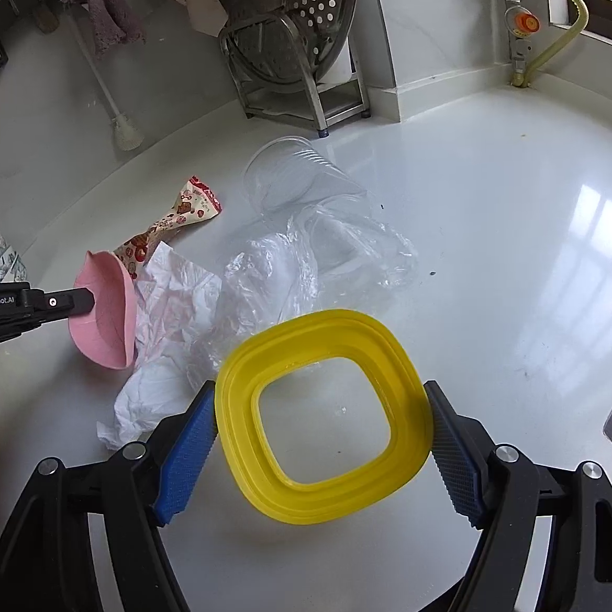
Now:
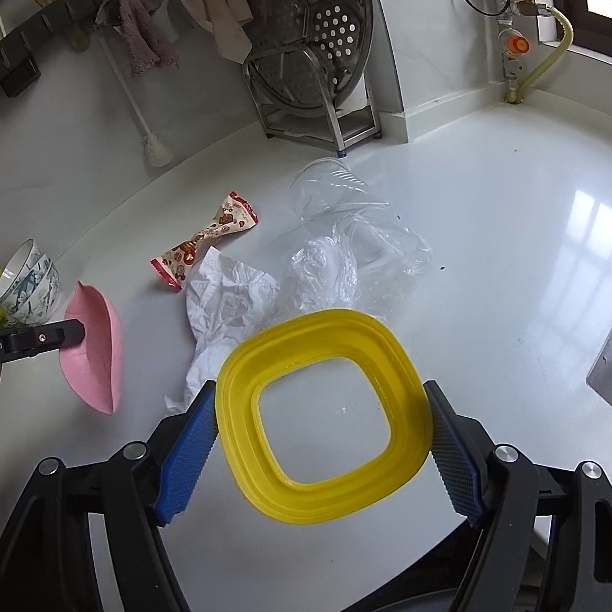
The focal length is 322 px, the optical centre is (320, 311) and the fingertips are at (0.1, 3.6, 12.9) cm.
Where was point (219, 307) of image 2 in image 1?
[163, 314]
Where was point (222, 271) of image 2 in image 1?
[171, 271]
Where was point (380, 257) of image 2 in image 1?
[350, 259]
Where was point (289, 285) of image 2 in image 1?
[225, 301]
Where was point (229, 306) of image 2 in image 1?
[172, 314]
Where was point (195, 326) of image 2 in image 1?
[138, 337]
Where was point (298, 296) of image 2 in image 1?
[236, 316]
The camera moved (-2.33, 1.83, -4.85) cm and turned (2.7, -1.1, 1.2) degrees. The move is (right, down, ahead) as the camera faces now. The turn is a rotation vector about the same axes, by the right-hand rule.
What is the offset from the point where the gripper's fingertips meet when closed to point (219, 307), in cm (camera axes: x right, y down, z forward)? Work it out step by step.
Same point in image 1: (163, 314)
Lens distortion: too large to triangulate
Estimated depth: about 26.0 cm
Right of the camera: about -8.4 cm
Down from the camera: about -0.4 cm
From the fingertips = (right, down, depth) - fingertips = (-8.4, -0.4, 26.0) - (0.1, 3.6, 12.9) = (-8.5, -4.0, 13.1) cm
Is that point where the fingertips would close? no
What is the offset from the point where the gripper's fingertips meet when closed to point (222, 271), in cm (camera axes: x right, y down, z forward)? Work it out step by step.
Same point in image 1: (171, 271)
Lens distortion: too large to triangulate
Estimated depth: about 28.5 cm
Right of the camera: about -8.9 cm
Down from the camera: about -3.7 cm
From the fingertips = (right, down, depth) - fingertips = (-8.9, -3.7, 28.5) - (0.1, 3.6, 12.9) = (-9.0, -7.3, 15.6) cm
Is that point where the fingertips would close? no
